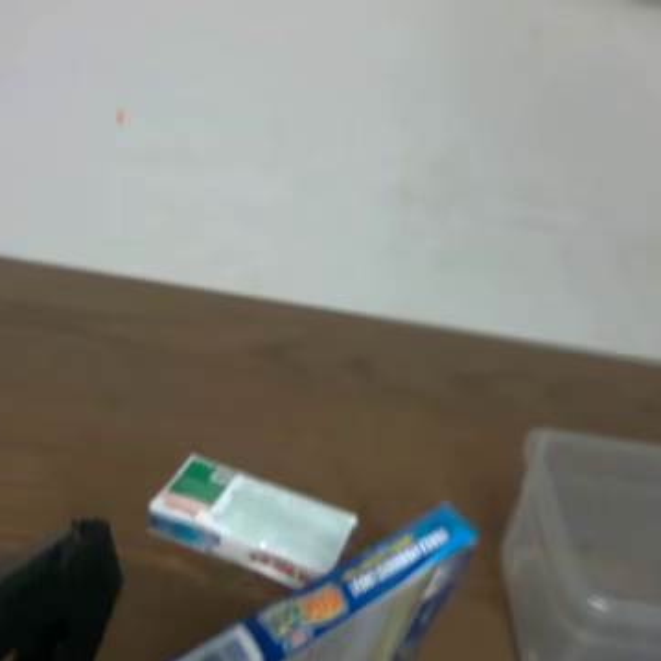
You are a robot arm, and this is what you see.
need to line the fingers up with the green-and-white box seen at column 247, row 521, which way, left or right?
Left.
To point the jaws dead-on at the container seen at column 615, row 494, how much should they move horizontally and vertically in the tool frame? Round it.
15 cm to the right, 20 cm down.
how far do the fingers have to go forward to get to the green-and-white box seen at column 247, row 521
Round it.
21 cm.
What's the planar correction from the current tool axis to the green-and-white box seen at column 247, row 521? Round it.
8 cm to the left, 19 cm down.
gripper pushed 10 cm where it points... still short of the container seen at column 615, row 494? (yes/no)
Yes.
